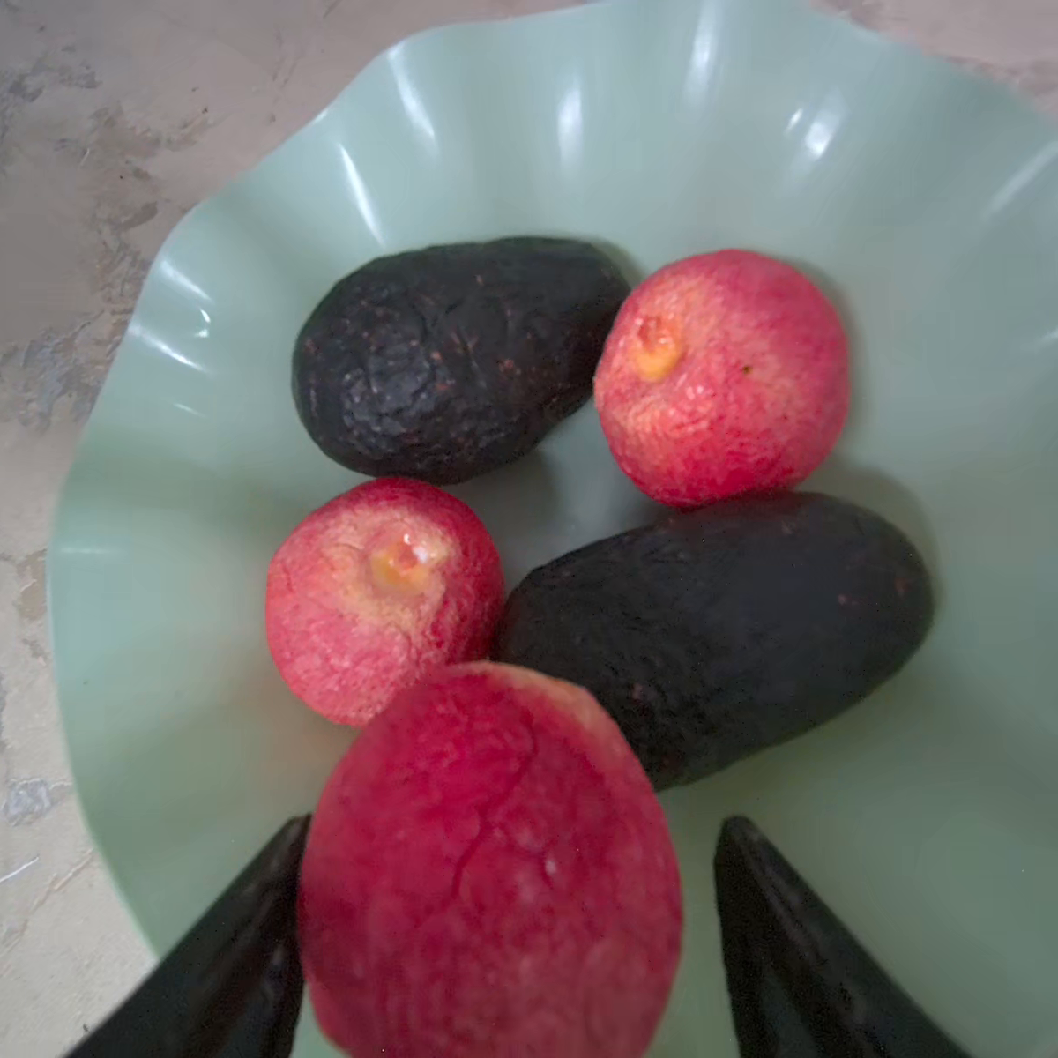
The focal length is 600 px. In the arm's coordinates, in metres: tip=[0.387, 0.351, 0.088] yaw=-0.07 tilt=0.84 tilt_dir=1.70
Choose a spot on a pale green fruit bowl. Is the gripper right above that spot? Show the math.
Pale green fruit bowl: at (1006, 813)
Going straight down, the gripper lands at: (511, 862)
Offset right in the picture ≈ 0.080 m
Offset up in the picture ≈ 0.006 m
Picture right, in the arm's axes = (cos(yaw), sin(yaw)) = (cos(-0.07), sin(-0.07)) = (0.998, -0.070)
Picture up, in the arm's axes = (-sin(yaw), cos(yaw)) = (0.070, 0.998)
Move = offset right × picture right + offset up × picture up = 0.080 × (0.998, -0.070) + 0.006 × (0.070, 0.998) = (0.080, 0.000) m
New position = tip + move = (0.387, 0.351) + (0.080, 0.000) = (0.467, 0.351) m
Distance to move = √(0.080² + 0.000²) = 0.080 m
Lined up (within 0.02 m)? 0.080 ≥ 0.02, so no
